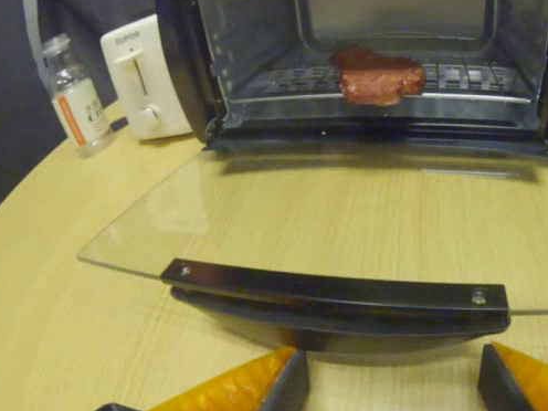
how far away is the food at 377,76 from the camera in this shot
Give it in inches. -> About 8.7 inches
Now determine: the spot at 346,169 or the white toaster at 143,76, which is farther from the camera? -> The white toaster at 143,76
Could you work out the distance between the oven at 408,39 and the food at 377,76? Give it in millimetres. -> About 219 millimetres
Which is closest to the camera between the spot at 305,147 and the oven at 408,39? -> The spot at 305,147
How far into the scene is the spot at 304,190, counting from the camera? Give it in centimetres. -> About 25.9 centimetres
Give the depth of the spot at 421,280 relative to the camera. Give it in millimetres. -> About 164 millimetres
